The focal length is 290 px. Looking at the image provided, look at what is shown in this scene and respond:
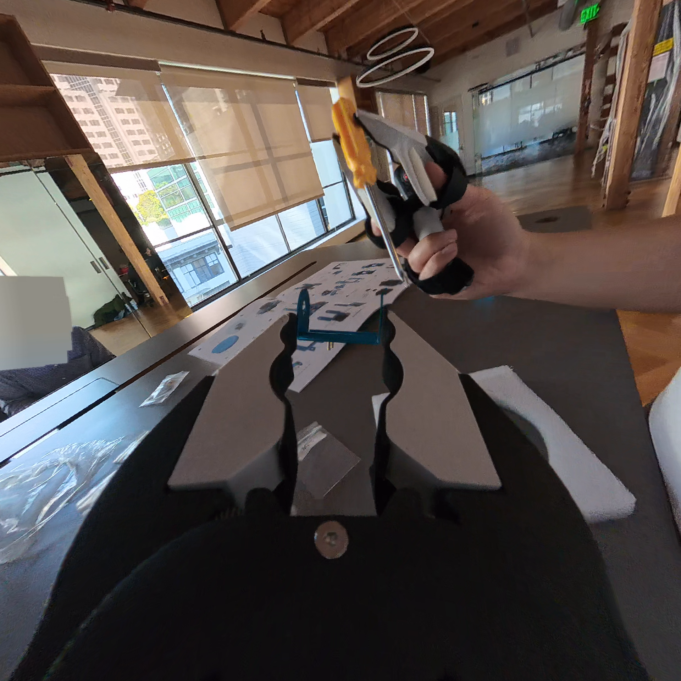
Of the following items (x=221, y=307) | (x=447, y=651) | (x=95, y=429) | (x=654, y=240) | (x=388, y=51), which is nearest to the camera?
(x=447, y=651)

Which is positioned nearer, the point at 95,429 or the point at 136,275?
the point at 95,429

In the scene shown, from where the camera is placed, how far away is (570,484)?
0.158 meters

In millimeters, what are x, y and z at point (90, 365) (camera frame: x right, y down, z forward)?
(-1537, 156, 1758)

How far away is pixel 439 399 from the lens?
0.083 m

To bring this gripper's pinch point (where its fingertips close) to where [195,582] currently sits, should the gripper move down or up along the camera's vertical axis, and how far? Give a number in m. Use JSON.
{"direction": "down", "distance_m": 0.053}

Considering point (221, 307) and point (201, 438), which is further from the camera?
point (221, 307)

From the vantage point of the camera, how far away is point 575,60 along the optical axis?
498.4cm

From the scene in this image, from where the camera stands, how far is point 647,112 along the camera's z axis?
3894 millimetres

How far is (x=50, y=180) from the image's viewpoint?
6.947 feet

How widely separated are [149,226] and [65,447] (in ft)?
12.257

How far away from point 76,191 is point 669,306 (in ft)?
10.765

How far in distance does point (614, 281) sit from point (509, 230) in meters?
0.103

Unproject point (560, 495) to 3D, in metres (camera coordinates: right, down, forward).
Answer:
(0.046, 0.033, 0.060)

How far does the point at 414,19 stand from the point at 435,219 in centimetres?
695.5

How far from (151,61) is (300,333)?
4377mm

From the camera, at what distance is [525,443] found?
0.071 metres

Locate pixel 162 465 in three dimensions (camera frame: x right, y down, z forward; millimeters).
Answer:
(-42, 29, 67)

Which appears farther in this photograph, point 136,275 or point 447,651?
point 136,275

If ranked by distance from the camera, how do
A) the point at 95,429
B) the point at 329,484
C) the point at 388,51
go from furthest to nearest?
the point at 388,51 > the point at 95,429 > the point at 329,484

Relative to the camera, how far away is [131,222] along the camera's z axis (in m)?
2.530

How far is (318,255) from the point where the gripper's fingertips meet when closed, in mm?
770

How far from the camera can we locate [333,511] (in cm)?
18.7

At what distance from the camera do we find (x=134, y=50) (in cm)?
276.0

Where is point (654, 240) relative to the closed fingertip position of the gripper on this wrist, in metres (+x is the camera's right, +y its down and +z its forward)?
(0.262, -0.069, 0.085)

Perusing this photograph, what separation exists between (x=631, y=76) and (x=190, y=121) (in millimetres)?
4738

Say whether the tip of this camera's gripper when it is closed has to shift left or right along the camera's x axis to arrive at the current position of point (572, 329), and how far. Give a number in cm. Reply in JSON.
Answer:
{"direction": "right", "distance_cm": 22.4}
